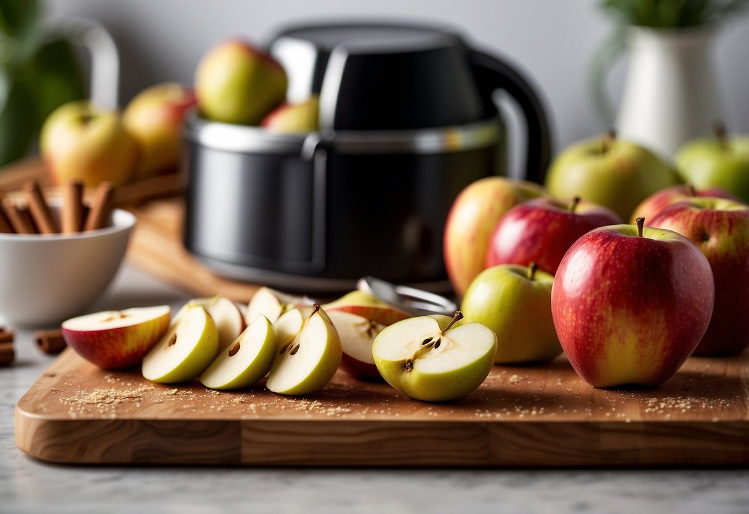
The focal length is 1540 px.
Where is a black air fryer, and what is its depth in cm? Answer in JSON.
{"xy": [355, 161], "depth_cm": 100.4}
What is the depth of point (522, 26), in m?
1.35
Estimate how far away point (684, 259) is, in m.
0.83
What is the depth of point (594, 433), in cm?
79.8
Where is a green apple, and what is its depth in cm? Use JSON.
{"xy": [609, 173], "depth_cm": 102.6}
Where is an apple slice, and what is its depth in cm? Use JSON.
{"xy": [435, 356], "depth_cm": 82.7}
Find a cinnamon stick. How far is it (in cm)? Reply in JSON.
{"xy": [39, 208], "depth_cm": 102.2}
